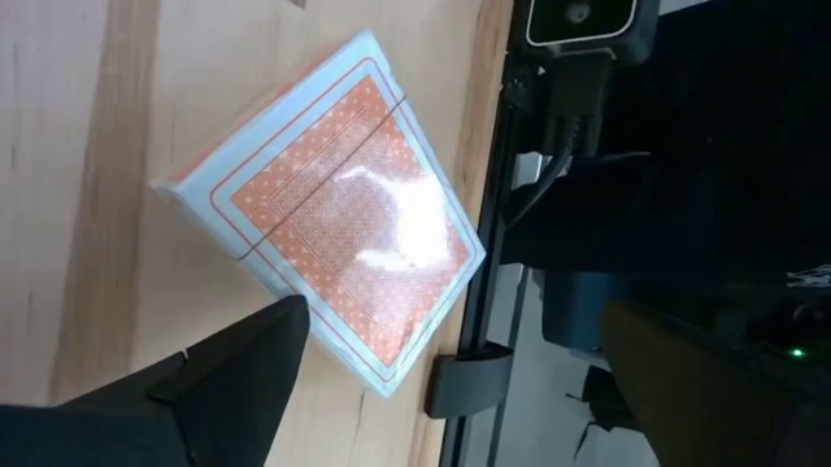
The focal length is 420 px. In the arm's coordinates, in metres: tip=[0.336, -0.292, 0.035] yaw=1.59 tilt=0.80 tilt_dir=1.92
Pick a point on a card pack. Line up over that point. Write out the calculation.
Card pack: pixel (330, 213)
Spot straight below the gripper: (370, 288)
Error right in the image ≈ -0.016 m
Error up in the image ≈ 0.024 m
Image right, in the arm's axes = (cos(yaw), sin(yaw)) = (cos(1.59), sin(1.59)) = (-0.019, 1.000)
Image up, in the arm's axes = (-sin(yaw), cos(yaw)) = (-1.000, -0.019)
Move = error right × image right + error up × image up = -0.016 × (-0.019, 1.000) + 0.024 × (-1.000, -0.019) = (-0.024, -0.016) m
Target = tip + move = (0.336, -0.292) + (-0.024, -0.016) = (0.312, -0.308) m
Distance to move = √((-0.024)² + (-0.016)²) = 0.029 m
Lined up already (within 0.02 m)? 0.029 ≥ 0.02, so no
